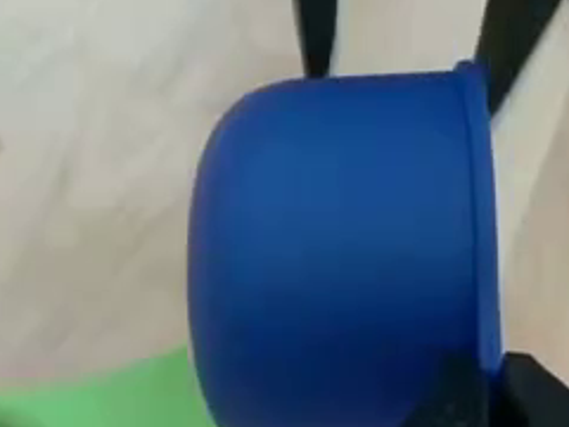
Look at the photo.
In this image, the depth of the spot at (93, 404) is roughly 20.7 centimeters.
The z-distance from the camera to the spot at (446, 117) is 11.6 centimeters.
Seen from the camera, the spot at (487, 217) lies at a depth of 10.5 centimeters.
